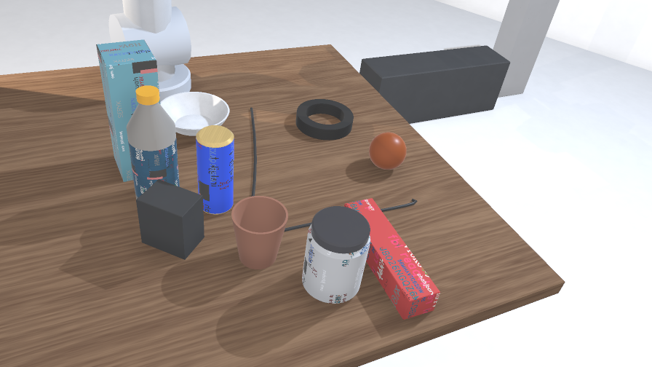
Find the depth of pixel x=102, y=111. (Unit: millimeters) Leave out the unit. 1008
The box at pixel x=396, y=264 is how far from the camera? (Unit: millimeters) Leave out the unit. 736
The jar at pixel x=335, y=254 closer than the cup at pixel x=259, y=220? yes
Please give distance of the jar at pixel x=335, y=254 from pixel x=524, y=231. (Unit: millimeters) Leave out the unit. 1366
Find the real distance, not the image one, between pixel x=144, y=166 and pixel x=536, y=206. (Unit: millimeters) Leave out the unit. 1583
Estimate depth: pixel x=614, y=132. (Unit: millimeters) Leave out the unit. 2460
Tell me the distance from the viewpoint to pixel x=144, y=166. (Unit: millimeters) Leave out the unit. 766
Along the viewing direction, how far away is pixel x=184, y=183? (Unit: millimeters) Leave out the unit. 877
